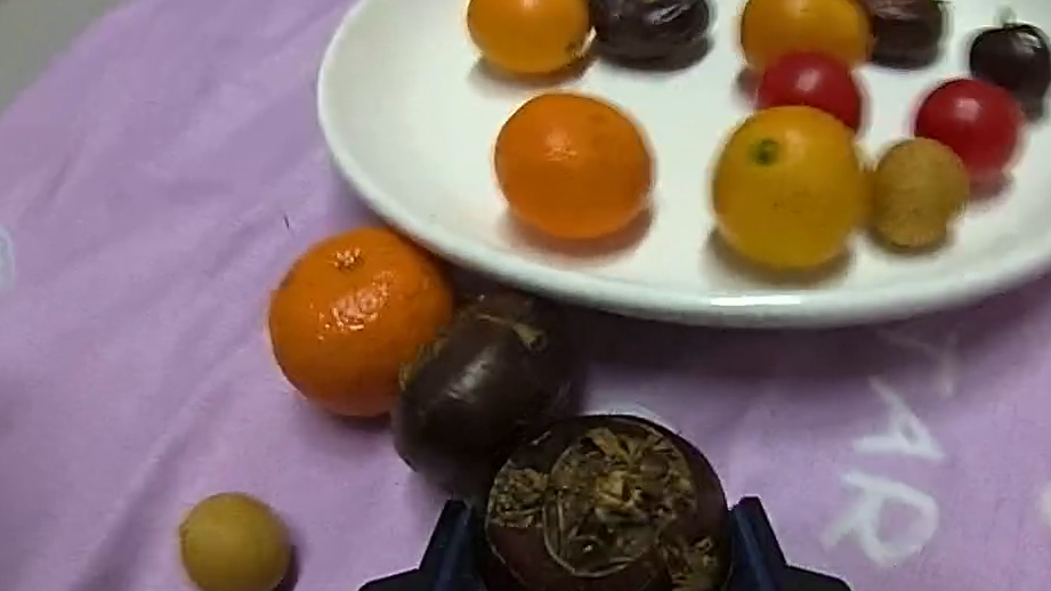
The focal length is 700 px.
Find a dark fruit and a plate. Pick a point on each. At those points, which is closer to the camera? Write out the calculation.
Dark fruit: pixel (607, 531), depth ≈ 10.2 cm
Plate: pixel (411, 113), depth ≈ 20.7 cm
Compare the depths: 10.2 < 20.7
Closer: dark fruit
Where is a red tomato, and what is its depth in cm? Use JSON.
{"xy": [803, 78], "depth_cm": 16.0}
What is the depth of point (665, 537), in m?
0.103
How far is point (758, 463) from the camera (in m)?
0.140
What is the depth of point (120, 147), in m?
0.257
